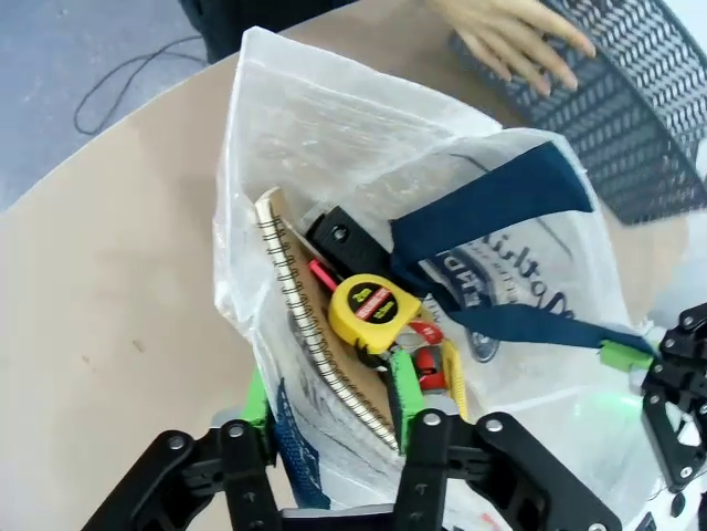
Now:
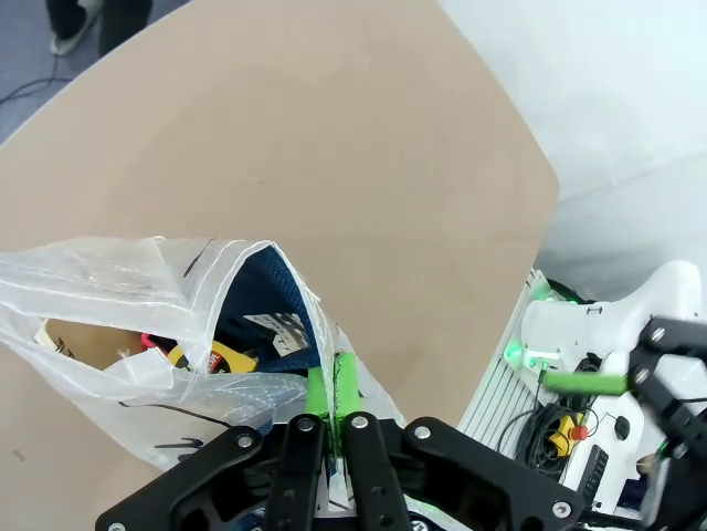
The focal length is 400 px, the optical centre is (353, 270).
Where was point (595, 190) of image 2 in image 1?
out of view
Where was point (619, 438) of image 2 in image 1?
[673, 514]
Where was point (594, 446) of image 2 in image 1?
[651, 514]
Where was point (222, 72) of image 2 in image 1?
[422, 57]
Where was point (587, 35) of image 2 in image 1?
out of view
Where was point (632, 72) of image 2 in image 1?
out of view
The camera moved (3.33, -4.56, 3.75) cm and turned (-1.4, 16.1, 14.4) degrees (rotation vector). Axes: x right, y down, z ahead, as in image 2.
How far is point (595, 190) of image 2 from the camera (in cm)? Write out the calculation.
In image 1: out of view, so can't triangulate
Estimated depth ≈ 111.3 cm
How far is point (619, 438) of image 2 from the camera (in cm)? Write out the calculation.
In image 1: (673, 514)
Lens distortion: too large to triangulate
Estimated depth ≈ 96.1 cm
